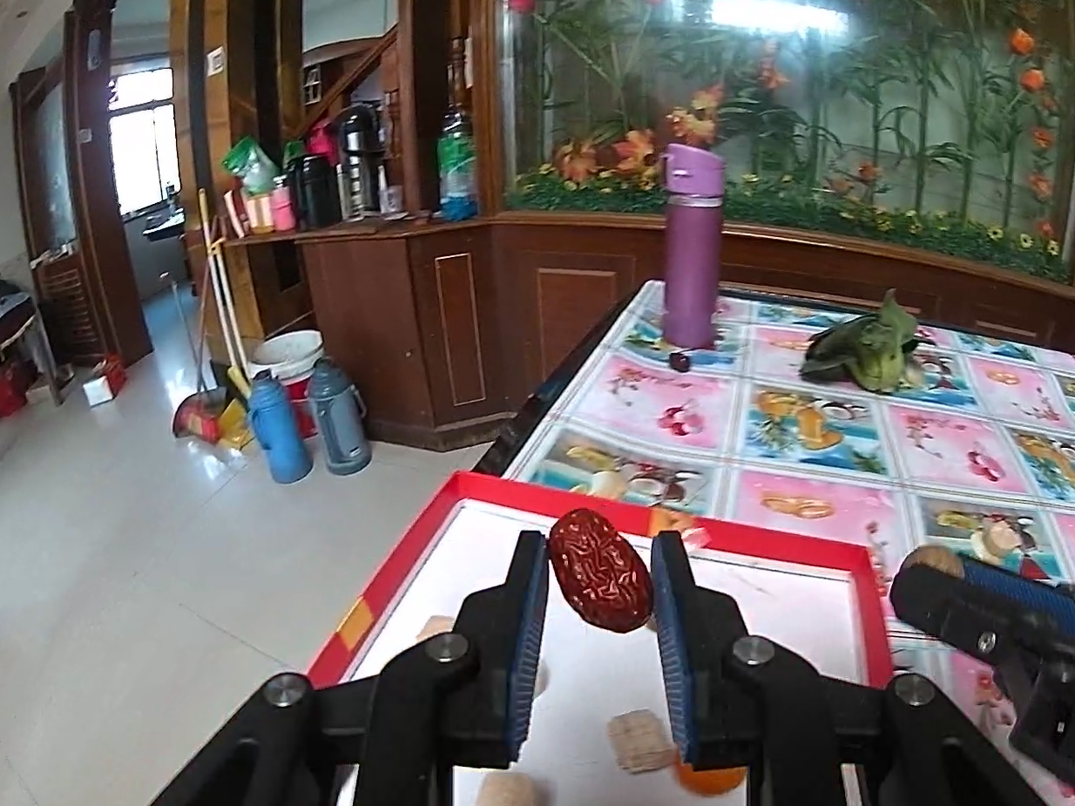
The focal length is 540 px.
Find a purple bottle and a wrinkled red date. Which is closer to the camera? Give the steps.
Purple bottle: at (695, 179), depth ≈ 49.4 cm
Wrinkled red date: at (603, 577), depth ≈ 11.0 cm
Comparison: 11.0 < 49.4
Closer: wrinkled red date
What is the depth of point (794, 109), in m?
1.149
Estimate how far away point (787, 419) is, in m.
0.458
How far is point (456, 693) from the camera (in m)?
0.072
